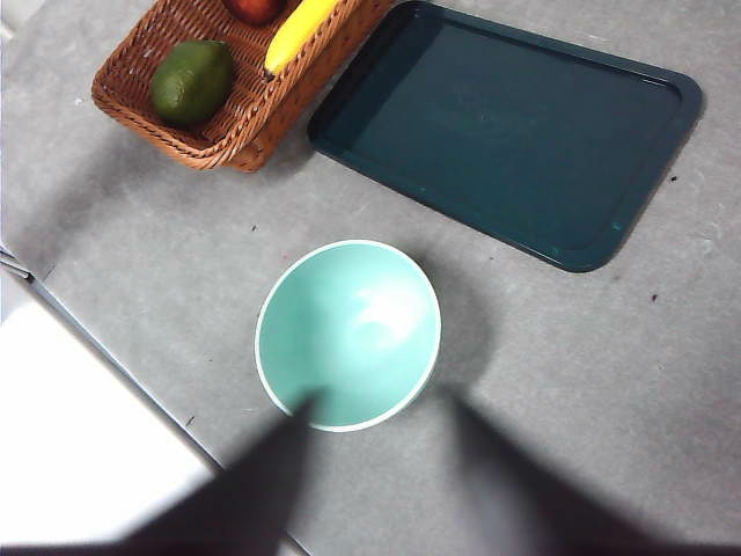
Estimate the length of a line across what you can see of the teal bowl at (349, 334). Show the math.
True span ≈ 12.0 cm
Opposite edges: (347, 241), (347, 431)
Span in pixels = 431 - 241 = 190 px
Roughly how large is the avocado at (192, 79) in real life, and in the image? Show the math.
True span ≈ 7.6 cm
Opposite edges: (192, 39), (192, 125)
Span in pixels = 125 - 39 = 86 px
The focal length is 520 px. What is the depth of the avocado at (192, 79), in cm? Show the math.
Depth = focal length × true span / span in pixels = 520 × 7.6 / 86 = 46.0 cm
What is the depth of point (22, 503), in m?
0.404
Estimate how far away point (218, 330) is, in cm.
41.0
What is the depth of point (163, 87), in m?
0.458
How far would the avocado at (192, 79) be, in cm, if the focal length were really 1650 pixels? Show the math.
Depth = focal length × true span / span in pixels = 1650 × 7.6 / 86 = 145.8 cm
